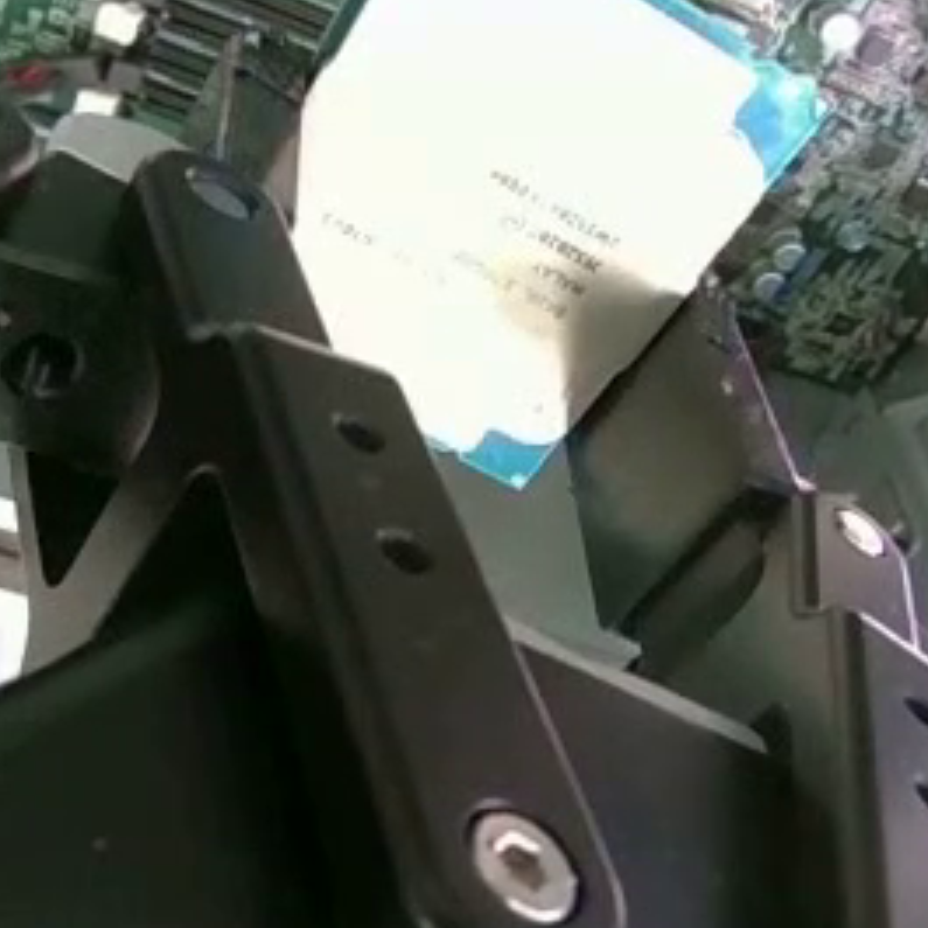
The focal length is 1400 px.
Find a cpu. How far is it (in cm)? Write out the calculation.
Location: (544, 152)
Edge pixels: (316, 74), (681, 297)
Span in pixels = √((681 − 316)² + (297 − 74)²) = 428 px
True span ≈ 4.3 cm
Depth = focal length × true span ÷ span in pixels = 1400 × 4.3 ÷ 428 = 14.1 cm
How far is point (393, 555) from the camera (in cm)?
7.5
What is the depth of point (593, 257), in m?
0.14
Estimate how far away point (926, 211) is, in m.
0.34
